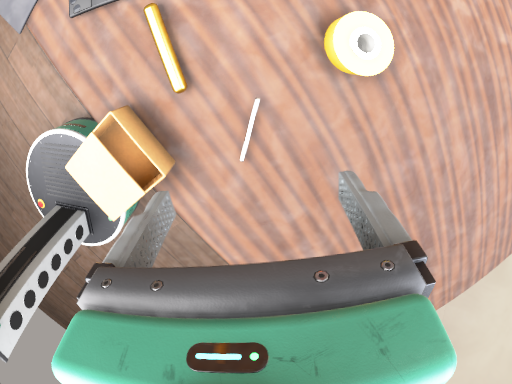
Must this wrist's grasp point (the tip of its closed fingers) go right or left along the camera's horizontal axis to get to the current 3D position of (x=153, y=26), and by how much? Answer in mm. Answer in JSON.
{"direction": "left", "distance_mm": 123}

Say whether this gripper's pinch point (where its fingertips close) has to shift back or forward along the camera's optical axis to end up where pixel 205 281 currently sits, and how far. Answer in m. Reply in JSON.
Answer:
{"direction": "back", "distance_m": 0.092}

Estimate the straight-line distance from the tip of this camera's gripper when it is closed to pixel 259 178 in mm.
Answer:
202

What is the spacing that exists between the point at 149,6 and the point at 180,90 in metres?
0.12

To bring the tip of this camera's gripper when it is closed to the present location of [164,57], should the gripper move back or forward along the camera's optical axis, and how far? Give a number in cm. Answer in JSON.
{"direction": "forward", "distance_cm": 10.5}

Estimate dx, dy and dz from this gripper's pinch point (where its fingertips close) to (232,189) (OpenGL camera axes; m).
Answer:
(-0.033, 0.005, -0.208)

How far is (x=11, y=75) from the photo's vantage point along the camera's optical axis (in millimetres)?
859

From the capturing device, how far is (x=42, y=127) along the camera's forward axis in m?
1.02

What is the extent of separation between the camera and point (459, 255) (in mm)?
462

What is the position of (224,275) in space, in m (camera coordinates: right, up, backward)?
(-0.010, -0.025, -0.075)

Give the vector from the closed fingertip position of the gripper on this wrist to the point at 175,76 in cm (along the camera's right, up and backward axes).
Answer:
(-9.7, 14.3, -11.7)

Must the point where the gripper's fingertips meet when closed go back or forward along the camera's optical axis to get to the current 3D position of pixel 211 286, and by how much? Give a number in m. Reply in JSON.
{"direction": "back", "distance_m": 0.094}

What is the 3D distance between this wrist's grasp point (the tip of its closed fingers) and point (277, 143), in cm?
19.2

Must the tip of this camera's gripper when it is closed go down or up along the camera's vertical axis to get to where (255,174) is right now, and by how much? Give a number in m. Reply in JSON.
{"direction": "up", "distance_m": 0.026}

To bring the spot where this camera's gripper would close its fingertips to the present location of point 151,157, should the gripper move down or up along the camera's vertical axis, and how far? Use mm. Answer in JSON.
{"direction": "up", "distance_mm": 44}

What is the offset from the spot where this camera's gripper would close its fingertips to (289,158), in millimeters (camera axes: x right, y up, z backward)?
(48, 48, -187)

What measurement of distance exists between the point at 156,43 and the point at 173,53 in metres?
0.03

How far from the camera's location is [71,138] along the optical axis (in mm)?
799

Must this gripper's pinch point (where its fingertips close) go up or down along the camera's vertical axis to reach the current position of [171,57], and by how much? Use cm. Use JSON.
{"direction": "up", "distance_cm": 16.5}

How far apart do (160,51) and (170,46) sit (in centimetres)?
1.4
